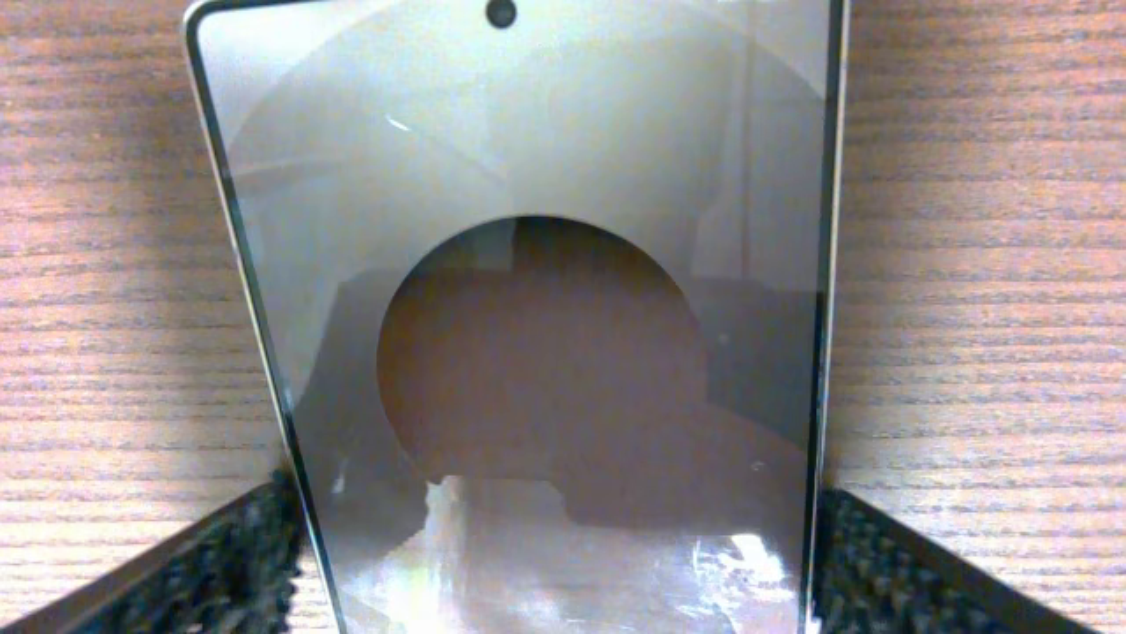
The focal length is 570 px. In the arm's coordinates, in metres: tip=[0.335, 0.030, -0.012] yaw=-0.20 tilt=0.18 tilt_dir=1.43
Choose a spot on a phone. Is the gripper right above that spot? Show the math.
Phone: at (525, 175)
Where the gripper would land: (561, 519)
Offset right in the image ≈ -0.004 m
Offset up in the image ≈ 0.055 m
Image right, in the arm's axes = (cos(yaw), sin(yaw)) = (cos(-0.20), sin(-0.20)) = (0.980, -0.199)
Image up, in the arm's axes = (-sin(yaw), cos(yaw)) = (0.199, 0.980)
Move = offset right * image right + offset up * image up = -0.004 * (0.980, -0.199) + 0.055 * (0.199, 0.980) = (0.007, 0.055) m
Goal = tip + move = (0.335, 0.030) + (0.007, 0.055) = (0.342, 0.085) m
Length of the move = sqrt(0.007^2 + 0.055^2) = 0.055 m
Lined up (within 0.02 m)? 0.055 >= 0.02, so no
